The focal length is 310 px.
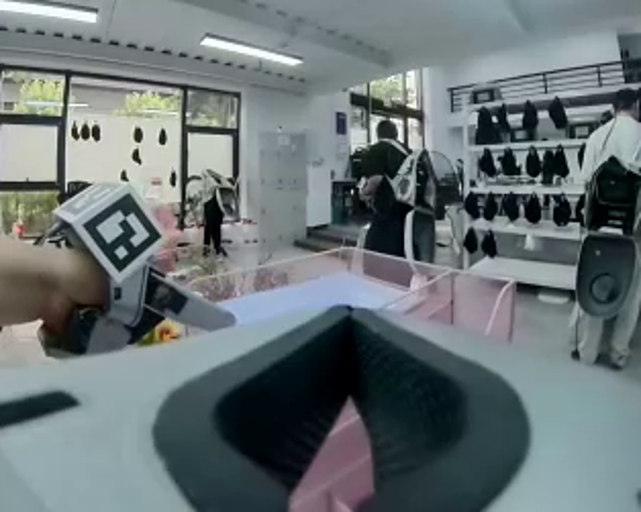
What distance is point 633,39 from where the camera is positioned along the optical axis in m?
3.943

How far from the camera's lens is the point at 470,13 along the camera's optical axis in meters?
2.201

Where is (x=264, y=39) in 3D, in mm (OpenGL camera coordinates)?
(-740, 2481, -3027)

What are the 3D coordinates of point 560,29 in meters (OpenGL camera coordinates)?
(2.413, 2.111, -1.954)

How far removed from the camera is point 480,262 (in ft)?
10.015

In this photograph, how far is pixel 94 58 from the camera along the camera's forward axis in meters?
2.922

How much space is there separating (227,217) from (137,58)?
246.8 cm

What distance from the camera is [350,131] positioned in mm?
5614

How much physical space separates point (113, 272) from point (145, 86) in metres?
4.719

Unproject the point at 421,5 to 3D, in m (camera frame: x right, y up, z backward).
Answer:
(0.932, 2.320, -2.153)

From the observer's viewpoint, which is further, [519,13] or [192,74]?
[192,74]

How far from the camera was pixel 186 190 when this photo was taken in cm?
407.5

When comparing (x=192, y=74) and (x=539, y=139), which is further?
(x=192, y=74)

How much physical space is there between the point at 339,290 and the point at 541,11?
352.1 centimetres

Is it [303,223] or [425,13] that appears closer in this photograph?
[425,13]

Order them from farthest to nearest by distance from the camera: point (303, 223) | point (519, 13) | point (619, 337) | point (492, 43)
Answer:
point (303, 223)
point (492, 43)
point (519, 13)
point (619, 337)

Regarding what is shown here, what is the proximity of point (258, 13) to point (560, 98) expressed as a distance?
295.5 cm

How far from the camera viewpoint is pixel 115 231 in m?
0.252

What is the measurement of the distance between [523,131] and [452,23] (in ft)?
4.757

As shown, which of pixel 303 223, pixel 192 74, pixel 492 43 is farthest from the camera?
pixel 303 223

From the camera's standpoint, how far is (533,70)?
5682 mm

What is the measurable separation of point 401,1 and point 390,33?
0.735 m

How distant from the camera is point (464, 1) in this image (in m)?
1.981
